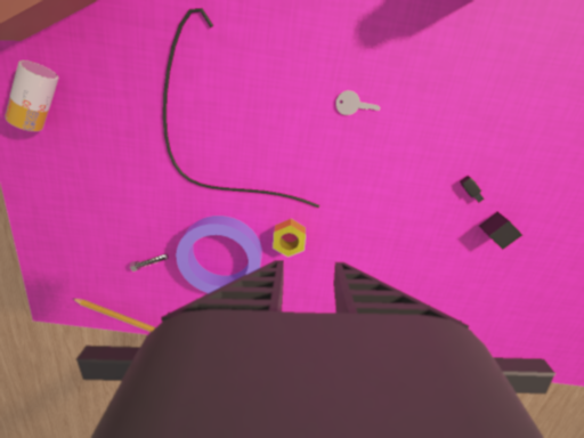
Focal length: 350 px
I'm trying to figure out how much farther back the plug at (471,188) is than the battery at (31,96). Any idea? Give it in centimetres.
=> 5.5 cm
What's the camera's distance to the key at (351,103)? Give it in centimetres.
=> 37.0 cm
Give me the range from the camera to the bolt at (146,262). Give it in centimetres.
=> 45.6 cm
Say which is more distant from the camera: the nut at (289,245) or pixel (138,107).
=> The nut at (289,245)
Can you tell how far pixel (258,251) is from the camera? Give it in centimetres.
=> 43.1 cm
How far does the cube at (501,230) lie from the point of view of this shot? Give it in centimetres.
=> 40.6 cm
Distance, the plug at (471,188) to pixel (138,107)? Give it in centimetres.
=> 38.4 cm
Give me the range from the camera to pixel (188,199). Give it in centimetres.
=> 42.6 cm
